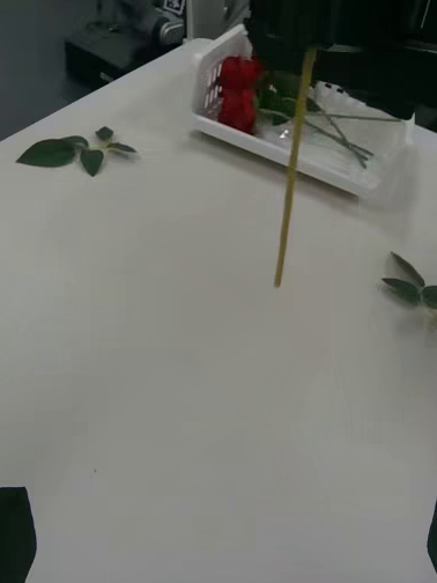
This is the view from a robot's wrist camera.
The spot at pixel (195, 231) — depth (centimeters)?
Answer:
59.0 centimeters
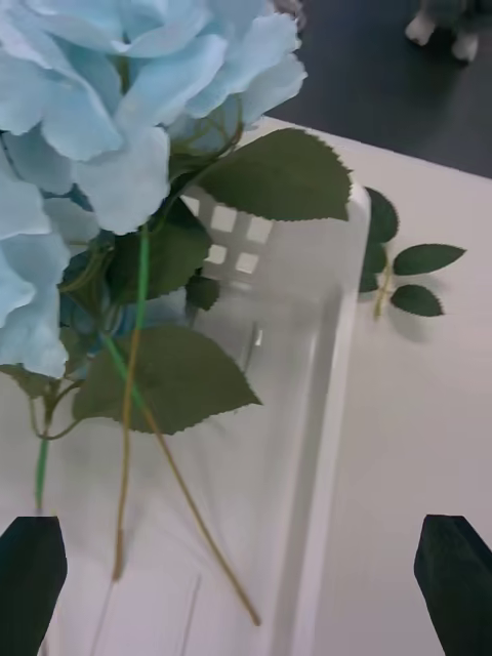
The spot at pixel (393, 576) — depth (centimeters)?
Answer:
28.0 centimeters
